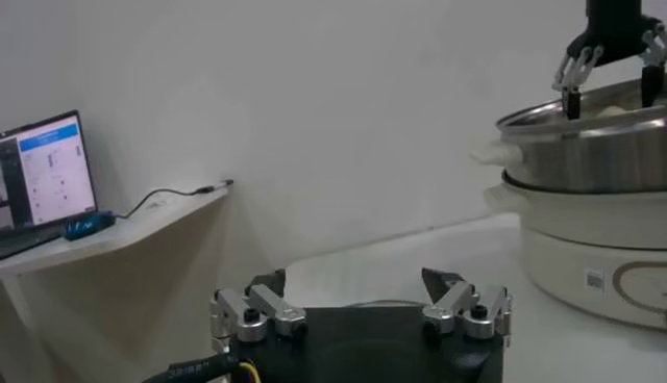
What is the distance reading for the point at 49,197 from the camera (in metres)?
0.799

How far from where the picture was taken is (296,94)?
2.393 ft

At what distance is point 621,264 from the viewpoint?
1.063 ft

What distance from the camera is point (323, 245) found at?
0.797m

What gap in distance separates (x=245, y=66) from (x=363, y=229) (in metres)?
0.439

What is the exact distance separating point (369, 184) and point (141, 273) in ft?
2.071

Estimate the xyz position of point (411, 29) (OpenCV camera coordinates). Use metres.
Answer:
(0.147, -0.325, 0.672)

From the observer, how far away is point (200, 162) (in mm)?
792

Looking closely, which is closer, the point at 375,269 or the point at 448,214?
the point at 375,269

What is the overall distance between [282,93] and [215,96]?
6.09 inches

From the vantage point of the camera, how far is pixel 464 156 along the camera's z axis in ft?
2.344

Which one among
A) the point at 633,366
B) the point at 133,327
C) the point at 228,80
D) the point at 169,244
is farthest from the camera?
the point at 133,327

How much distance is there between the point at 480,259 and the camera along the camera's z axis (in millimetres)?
566

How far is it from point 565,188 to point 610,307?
0.421 feet

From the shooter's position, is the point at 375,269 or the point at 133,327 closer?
the point at 375,269

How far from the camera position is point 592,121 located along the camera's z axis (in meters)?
0.306

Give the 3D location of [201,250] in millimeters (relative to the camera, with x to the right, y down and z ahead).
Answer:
(-333, 137, 840)

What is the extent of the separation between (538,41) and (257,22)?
1.822 feet

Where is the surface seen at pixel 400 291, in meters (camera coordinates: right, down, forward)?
(0.100, 0.152, 0.536)

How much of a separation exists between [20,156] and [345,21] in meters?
0.830

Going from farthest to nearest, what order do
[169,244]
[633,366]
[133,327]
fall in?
[133,327] > [169,244] > [633,366]

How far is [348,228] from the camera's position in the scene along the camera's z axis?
781 mm

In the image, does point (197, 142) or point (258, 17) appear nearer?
point (258, 17)
